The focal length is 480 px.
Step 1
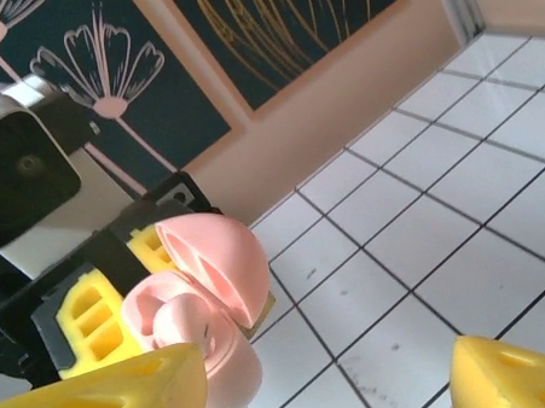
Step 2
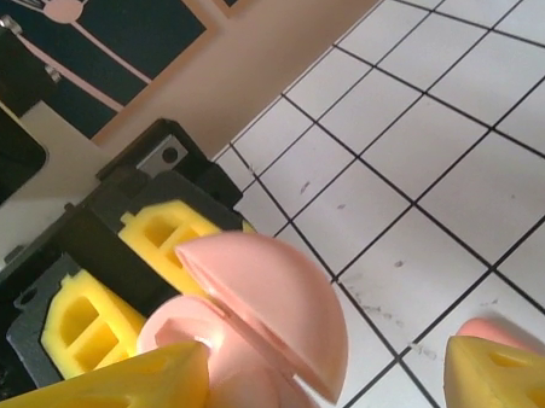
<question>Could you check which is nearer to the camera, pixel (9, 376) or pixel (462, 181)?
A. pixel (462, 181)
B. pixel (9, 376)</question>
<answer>B</answer>
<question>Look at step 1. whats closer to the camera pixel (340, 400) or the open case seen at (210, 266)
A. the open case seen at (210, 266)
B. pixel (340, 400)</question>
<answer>A</answer>
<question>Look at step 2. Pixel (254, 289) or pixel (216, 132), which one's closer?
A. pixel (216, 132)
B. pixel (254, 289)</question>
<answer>B</answer>
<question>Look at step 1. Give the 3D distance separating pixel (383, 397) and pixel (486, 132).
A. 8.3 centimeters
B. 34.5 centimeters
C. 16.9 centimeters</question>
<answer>B</answer>
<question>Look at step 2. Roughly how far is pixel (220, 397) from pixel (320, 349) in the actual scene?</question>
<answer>2.2 centimeters</answer>
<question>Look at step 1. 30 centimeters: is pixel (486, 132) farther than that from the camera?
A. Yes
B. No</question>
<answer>A</answer>
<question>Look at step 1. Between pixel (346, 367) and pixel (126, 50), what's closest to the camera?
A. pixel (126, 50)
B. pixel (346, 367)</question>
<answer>B</answer>
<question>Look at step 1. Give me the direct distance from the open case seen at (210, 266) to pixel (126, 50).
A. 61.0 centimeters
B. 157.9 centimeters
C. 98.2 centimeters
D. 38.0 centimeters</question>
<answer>A</answer>
